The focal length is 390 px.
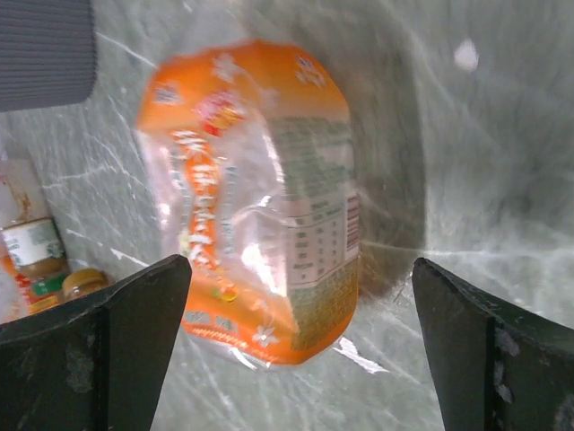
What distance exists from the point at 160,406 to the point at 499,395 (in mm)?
473

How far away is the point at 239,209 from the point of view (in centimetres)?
17.2

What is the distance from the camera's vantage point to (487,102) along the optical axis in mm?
152

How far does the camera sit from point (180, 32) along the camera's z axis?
262 mm

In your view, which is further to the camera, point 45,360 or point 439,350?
point 439,350

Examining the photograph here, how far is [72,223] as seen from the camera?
1.589 feet

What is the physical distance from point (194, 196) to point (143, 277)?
8.4 centimetres

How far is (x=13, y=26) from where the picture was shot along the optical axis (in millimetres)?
296

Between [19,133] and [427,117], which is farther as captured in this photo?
[19,133]

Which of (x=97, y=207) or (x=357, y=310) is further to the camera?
(x=97, y=207)

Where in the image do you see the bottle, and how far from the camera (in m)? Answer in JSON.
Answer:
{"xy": [33, 229], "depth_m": 0.493}

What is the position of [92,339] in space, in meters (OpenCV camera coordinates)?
(-0.043, 0.028, 0.089)

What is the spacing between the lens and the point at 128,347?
10.5 centimetres

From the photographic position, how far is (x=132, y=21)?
294 millimetres

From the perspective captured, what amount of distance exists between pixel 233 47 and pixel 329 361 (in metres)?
0.197

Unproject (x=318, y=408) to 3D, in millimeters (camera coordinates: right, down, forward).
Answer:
(23, 138, 276)

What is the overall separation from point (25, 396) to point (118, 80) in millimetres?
310

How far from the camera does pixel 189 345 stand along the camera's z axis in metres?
0.375
